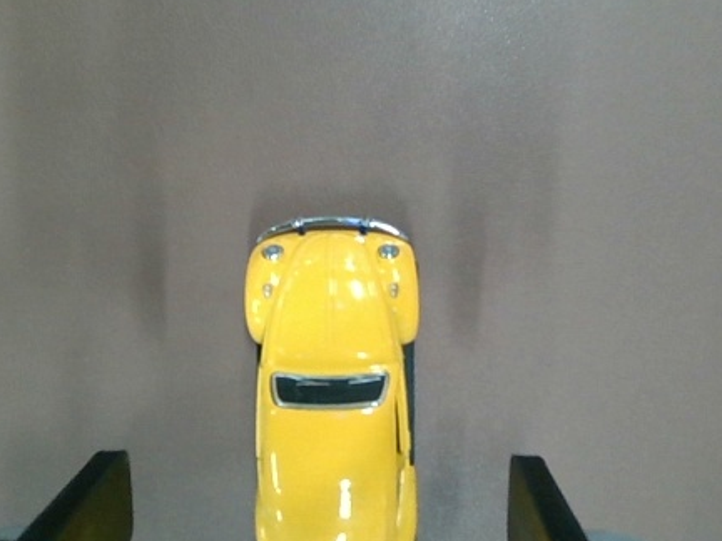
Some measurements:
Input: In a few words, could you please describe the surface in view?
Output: A plain, smooth grey-brown surface
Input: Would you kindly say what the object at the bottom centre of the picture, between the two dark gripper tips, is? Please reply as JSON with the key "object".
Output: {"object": "toy car"}
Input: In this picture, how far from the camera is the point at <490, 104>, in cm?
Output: 17.9 cm
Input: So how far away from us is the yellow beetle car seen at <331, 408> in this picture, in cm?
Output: 16.3 cm
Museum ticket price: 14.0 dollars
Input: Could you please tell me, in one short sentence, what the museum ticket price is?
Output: The museum ticket price is 14.0 dollars.
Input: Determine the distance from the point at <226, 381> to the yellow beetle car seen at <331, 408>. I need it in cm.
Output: 4.5 cm
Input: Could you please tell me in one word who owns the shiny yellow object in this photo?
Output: Unknown
